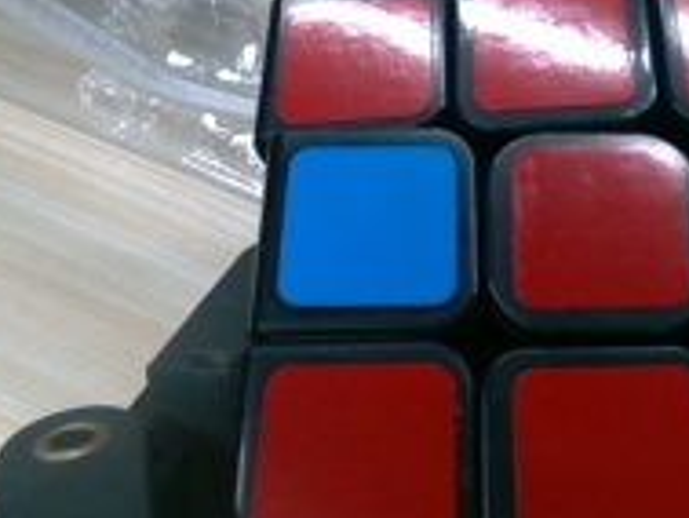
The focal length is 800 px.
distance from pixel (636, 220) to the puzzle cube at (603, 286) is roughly 7 millimeters
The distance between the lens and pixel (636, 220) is 72 millimeters.
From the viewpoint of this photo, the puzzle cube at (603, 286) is 70 millimeters away.
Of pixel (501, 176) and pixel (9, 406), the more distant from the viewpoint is pixel (9, 406).
